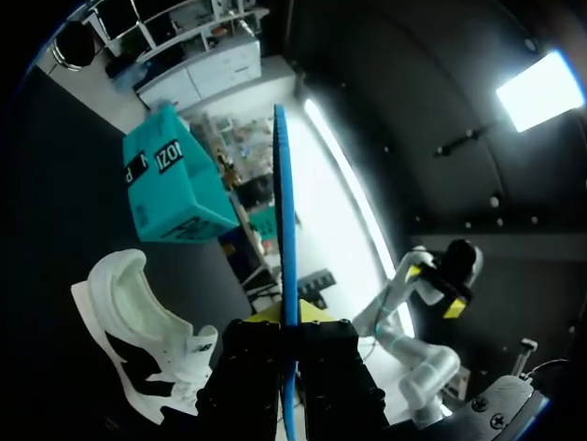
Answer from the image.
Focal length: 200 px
Q1. Could you tell me how far apart pixel (377, 271) and pixel (218, 121) really are, in m?
A1. Roughly 4.02 m.

Q2. Give the 3D distance separating pixel (264, 71) and pixel (325, 92). [m]
A2. Roughly 1.21 m.

Q3. Give me the range from the camera to pixel (360, 83). [m]
A3. Roughly 2.51 m.

Q4. How much is the distance from pixel (229, 139) to pixel (360, 83), in m?
A4. Roughly 2.49 m.

